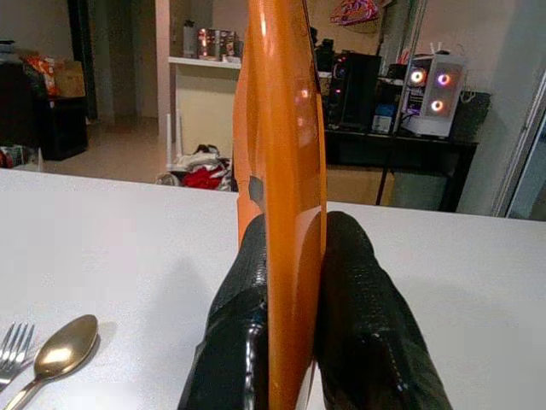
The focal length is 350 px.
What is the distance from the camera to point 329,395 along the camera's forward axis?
2.67 inches

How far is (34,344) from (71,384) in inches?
2.54

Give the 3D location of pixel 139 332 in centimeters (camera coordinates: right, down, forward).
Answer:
(-12.8, 12.6, 33.5)

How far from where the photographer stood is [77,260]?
1.441ft

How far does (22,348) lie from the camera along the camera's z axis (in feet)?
0.990

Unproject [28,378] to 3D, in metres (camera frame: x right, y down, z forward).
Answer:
(-0.194, 0.141, 0.279)

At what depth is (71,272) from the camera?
415 mm

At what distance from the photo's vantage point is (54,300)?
36.6 cm

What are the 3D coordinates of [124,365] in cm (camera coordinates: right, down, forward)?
(-12.7, 14.1, 29.9)

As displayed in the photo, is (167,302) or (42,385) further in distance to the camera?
(167,302)

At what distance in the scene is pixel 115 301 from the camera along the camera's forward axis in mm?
372

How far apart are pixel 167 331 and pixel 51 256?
0.214 m

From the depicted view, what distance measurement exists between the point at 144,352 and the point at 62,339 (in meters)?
0.069

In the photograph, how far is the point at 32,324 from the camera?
1.087 feet

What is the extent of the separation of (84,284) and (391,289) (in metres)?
0.412

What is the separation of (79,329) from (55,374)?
0.040 m

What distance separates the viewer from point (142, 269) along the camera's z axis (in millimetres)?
434

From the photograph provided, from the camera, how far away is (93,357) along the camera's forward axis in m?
0.303

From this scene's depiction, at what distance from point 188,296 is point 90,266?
0.452 ft
